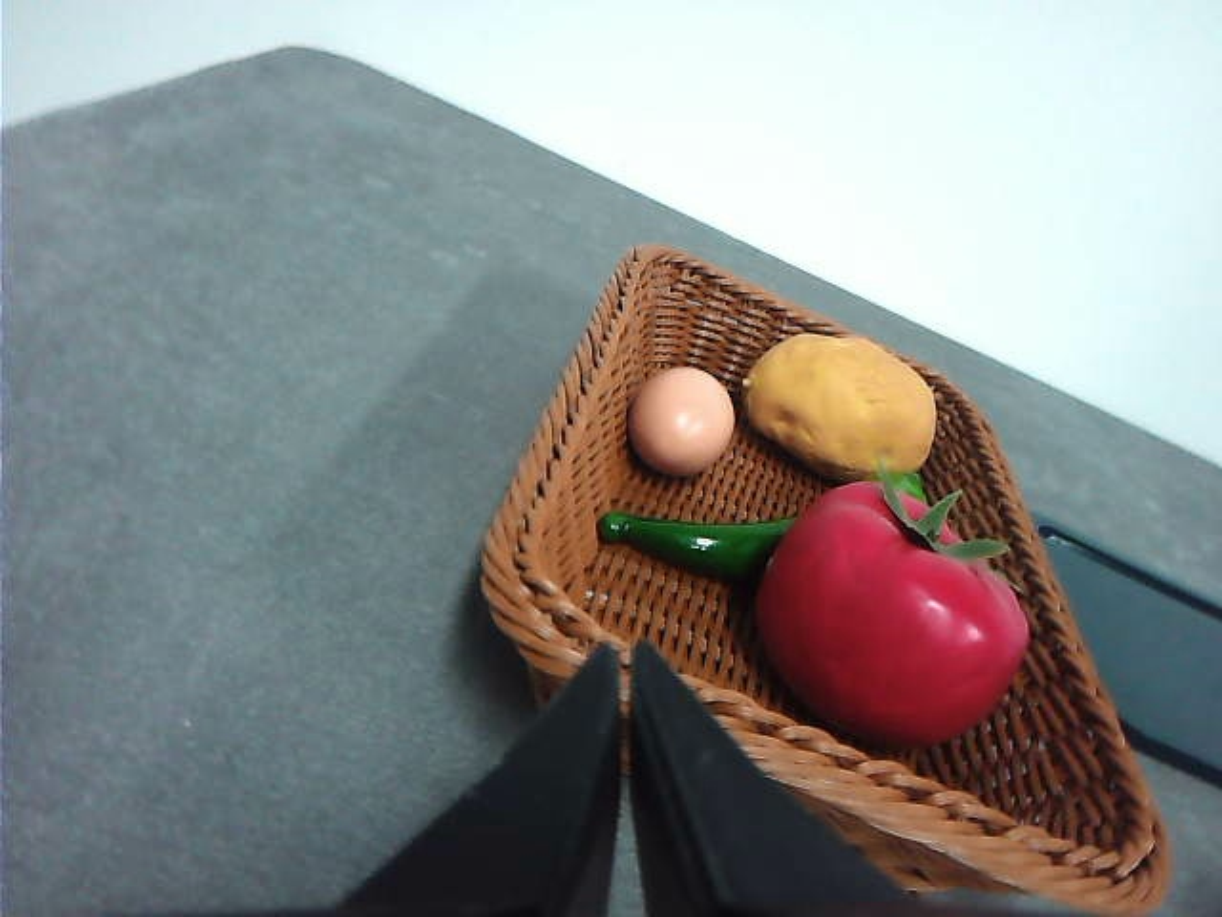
Tell me how far into the scene the orange-yellow fruit seen at (x=841, y=402) sits, measured from the camera. Answer in metres. Answer: 0.383 m
Teleop here, how wide is the orange-yellow fruit seen at (x=841, y=402) so I can set the jaws (metres)? Answer: 0.088 m
In the real world, how wide is the small pale pink fruit seen at (x=682, y=419) (metres)? Answer: 0.041 m
What is the true 3D distance from the green pepper seen at (x=695, y=543) to the glossy red tomato seen at (x=888, y=619) (metres)? Answer: 0.081 m
